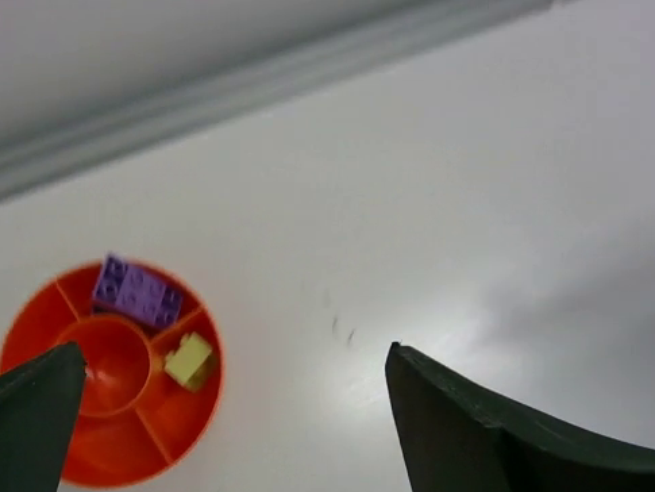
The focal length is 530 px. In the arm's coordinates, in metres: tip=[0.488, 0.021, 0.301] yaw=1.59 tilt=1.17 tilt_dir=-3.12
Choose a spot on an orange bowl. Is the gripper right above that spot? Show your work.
Orange bowl: pixel (111, 433)
Going straight down, the gripper lands at: (251, 419)
Gap right in the image: about -0.105 m
Gap up in the image: about -0.011 m
Image right, in the arm's axes = (cos(yaw), sin(yaw)) = (cos(1.59), sin(1.59)) = (-0.019, 1.000)
Image up, in the arm's axes = (-sin(yaw), cos(yaw)) = (-1.000, -0.019)
Move = gap right * image right + gap up * image up = -0.105 * (-0.019, 1.000) + (-0.011) * (-1.000, -0.019) = (0.013, -0.105) m
Goal = tip + move = (0.488, 0.021) + (0.013, -0.105) = (0.501, -0.084) m
Distance to move = sqrt(0.013^2 + (-0.105)^2) = 0.106 m
Lined up (within 0.02 m)? 0.106 >= 0.02, so no
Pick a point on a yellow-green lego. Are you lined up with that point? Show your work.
Yellow-green lego: pixel (189, 365)
Going straight down, the gripper lands at: (251, 419)
Gap right in the image: about -0.041 m
Gap up in the image: about 0.033 m
Image right, in the arm's axes = (cos(yaw), sin(yaw)) = (cos(1.59), sin(1.59)) = (-0.019, 1.000)
Image up, in the arm's axes = (-sin(yaw), cos(yaw)) = (-1.000, -0.019)
Move = gap right * image right + gap up * image up = -0.041 * (-0.019, 1.000) + 0.033 * (-1.000, -0.019) = (-0.032, -0.042) m
Goal = tip + move = (0.488, 0.021) + (-0.032, -0.042) = (0.456, -0.021) m
Distance to move = sqrt((-0.032)^2 + (-0.042)^2) = 0.053 m
Lined up (within 0.02 m)? 0.053 >= 0.02, so no
